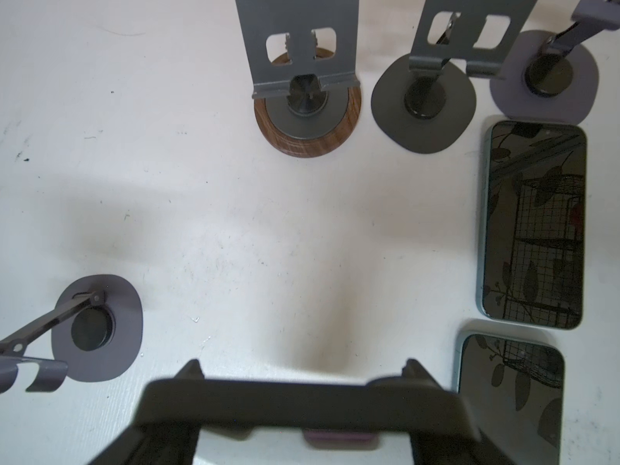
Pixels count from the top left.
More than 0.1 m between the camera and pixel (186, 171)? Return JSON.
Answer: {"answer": true}
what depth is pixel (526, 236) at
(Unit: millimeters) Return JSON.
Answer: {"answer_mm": 205}
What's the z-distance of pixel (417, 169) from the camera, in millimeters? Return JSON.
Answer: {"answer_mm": 220}
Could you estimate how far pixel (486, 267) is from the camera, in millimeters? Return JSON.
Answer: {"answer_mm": 205}
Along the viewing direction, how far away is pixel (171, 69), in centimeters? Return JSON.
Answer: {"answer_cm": 24.0}
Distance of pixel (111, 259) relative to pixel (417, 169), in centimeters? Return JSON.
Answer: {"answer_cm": 27.6}
